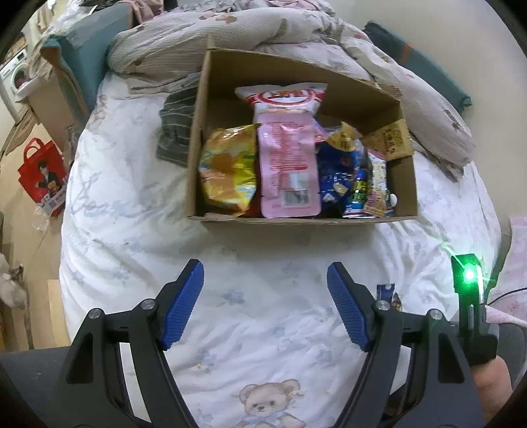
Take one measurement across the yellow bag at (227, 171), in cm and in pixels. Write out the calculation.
True span ≈ 7.1 cm
Edges: (227, 128), (227, 209)
Span in the image = 209 - 128 = 81 px
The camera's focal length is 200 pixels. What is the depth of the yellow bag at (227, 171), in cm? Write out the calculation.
Depth = focal length × true span / span in the image = 200 × 7.1 / 81 = 17.5 cm
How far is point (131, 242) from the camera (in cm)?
20.4
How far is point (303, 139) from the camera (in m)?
0.199
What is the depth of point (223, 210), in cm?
17.7
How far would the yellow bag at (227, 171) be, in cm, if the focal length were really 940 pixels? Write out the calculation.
Depth = focal length × true span / span in the image = 940 × 7.1 / 81 = 82.4 cm
